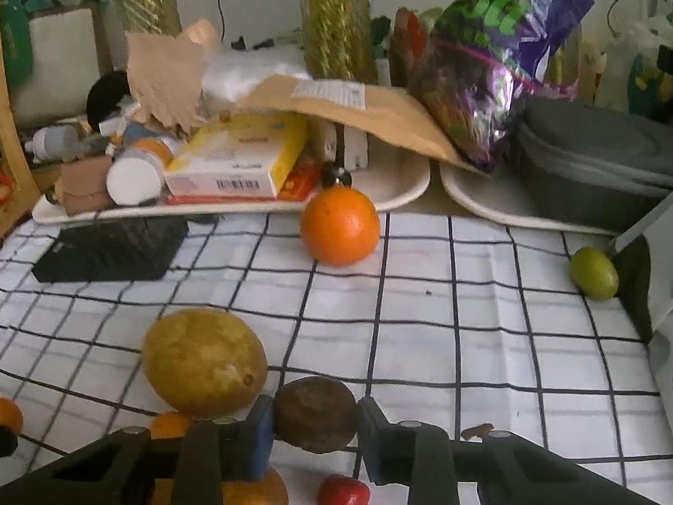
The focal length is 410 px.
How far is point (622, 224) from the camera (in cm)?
22.5
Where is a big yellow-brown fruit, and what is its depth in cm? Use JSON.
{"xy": [204, 361], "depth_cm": 17.7}
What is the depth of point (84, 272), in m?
0.297
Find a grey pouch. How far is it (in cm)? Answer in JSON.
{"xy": [604, 167], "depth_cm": 20.9}
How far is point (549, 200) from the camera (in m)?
0.251
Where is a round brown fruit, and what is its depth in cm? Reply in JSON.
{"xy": [315, 414], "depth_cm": 12.4}
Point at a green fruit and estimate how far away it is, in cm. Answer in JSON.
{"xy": [594, 266], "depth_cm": 21.7}
